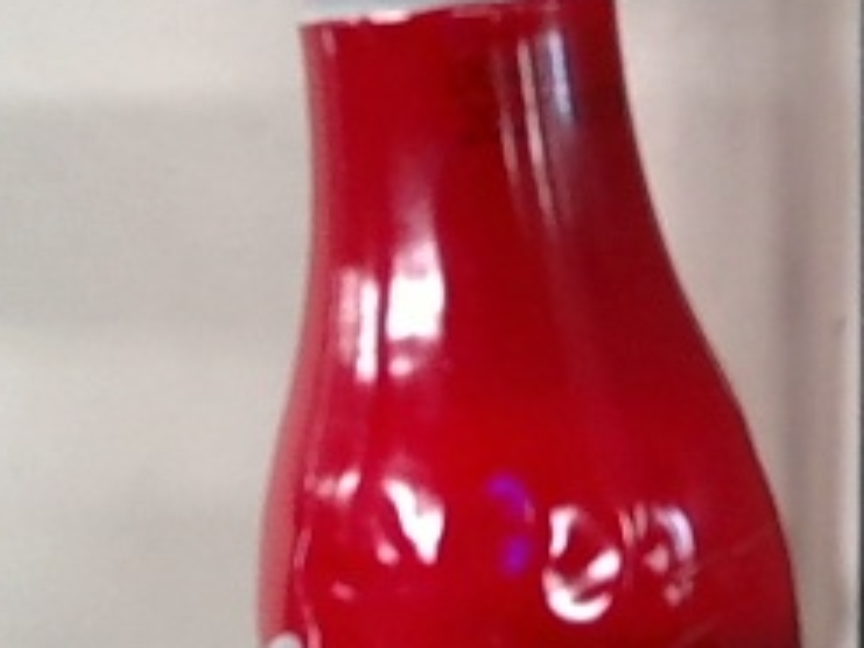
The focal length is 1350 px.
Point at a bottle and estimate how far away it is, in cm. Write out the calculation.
Position in the image: (526, 583)
Edges: (279, 458), (743, 421)
Apparent size = √((743 - 279)² + (458 - 421)²) = 465 px
True size ≈ 4.2 cm
Distance = focal length · true size / apparent size = 1350 · 4.2 / 465 = 12.2 cm
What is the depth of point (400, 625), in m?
0.114
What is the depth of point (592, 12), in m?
0.116
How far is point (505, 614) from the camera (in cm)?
11.3
